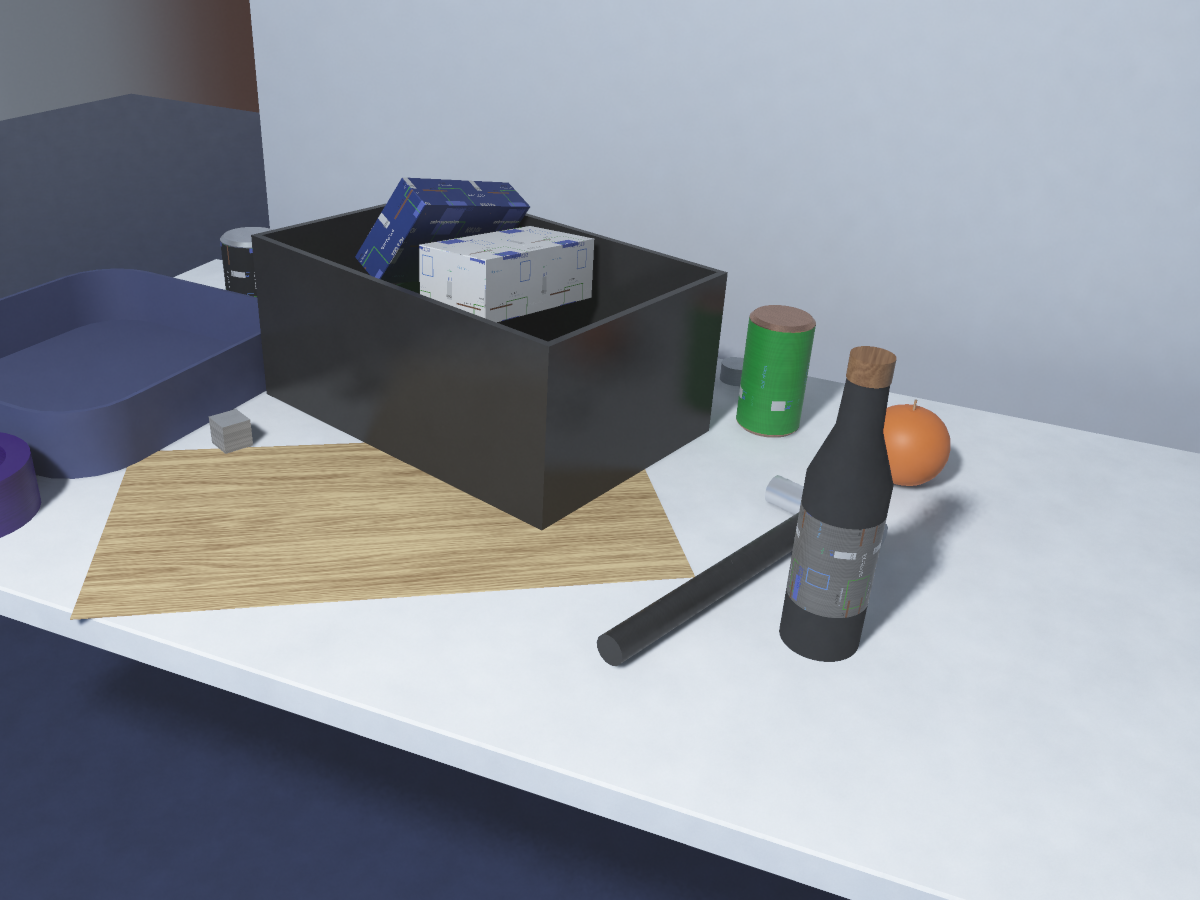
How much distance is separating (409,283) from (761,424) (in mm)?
390

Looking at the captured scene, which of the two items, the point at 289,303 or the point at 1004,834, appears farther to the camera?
the point at 289,303

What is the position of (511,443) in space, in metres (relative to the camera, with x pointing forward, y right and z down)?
(0.904, -0.074, -0.005)

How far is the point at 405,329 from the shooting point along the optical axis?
37.00 inches

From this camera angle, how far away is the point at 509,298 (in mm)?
1003

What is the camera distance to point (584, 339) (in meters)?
0.87

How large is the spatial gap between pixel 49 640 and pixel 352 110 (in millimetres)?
1218

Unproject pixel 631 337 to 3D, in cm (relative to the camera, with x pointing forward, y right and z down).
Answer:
(92.6, 2.7, -9.7)

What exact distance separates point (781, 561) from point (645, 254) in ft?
1.15

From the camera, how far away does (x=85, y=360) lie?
1.16 m

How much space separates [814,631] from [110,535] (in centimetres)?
56.5

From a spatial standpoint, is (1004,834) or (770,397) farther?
(770,397)

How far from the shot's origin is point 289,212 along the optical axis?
156.8 cm

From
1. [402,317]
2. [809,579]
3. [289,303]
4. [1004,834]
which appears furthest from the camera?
[289,303]

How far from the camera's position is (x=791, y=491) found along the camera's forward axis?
95.5 centimetres

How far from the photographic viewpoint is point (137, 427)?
96.8cm

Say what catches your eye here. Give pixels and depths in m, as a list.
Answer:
- cube (231, 431): 0.997 m
- bin (116, 357): 1.168 m

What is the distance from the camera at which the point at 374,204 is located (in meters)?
1.51
